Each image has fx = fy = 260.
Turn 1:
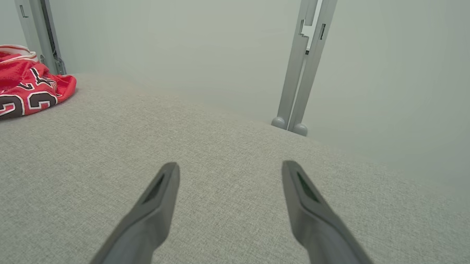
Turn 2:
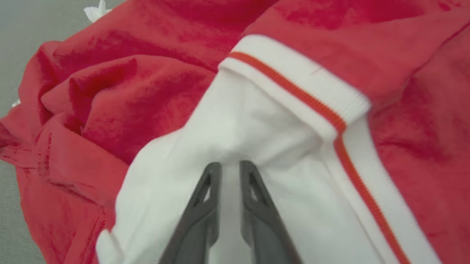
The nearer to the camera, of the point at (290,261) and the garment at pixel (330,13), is the point at (290,261).
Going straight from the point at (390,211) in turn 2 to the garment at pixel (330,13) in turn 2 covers 90mm.
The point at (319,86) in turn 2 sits 85mm from the camera.
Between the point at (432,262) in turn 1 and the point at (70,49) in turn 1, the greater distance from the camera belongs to the point at (70,49) in turn 1.
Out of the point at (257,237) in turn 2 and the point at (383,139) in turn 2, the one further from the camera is the point at (383,139) in turn 2.
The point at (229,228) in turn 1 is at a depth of 227mm.
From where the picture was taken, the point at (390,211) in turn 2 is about 83mm away.
